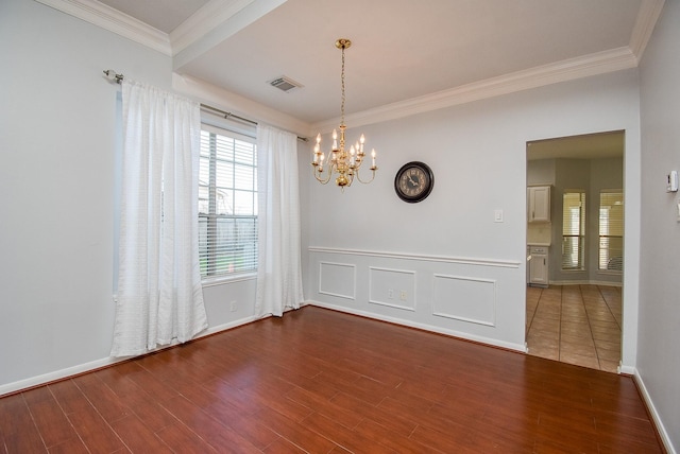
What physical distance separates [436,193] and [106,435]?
138 inches

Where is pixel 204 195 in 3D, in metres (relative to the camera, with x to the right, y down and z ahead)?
(-1.56, -0.36, 3.47)

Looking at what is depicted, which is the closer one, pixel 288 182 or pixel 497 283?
pixel 497 283

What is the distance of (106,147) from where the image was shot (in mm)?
2604

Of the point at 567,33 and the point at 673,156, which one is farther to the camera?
the point at 567,33

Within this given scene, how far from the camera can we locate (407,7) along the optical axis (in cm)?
210

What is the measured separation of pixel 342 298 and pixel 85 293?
114 inches

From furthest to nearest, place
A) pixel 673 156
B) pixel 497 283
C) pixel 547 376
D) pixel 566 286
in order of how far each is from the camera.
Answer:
pixel 566 286, pixel 497 283, pixel 547 376, pixel 673 156

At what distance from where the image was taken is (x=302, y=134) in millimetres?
4570

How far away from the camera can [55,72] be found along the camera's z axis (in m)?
2.34

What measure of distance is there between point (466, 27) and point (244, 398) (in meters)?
3.23

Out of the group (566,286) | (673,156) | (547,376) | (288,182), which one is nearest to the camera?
(673,156)

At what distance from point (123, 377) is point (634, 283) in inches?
169

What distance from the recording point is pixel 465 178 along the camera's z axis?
11.2ft

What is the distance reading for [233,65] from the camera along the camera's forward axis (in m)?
2.91

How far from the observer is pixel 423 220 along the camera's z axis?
3689mm

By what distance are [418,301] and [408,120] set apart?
2262 mm

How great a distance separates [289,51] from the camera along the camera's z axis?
2658mm

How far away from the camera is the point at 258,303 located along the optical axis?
12.8ft

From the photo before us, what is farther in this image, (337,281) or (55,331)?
(337,281)

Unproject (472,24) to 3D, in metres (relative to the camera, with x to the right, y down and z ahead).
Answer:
(1.00, -1.52, 2.28)

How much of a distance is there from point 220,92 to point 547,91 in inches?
134

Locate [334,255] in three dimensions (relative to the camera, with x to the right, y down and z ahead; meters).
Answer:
(-0.09, 0.42, 4.52)
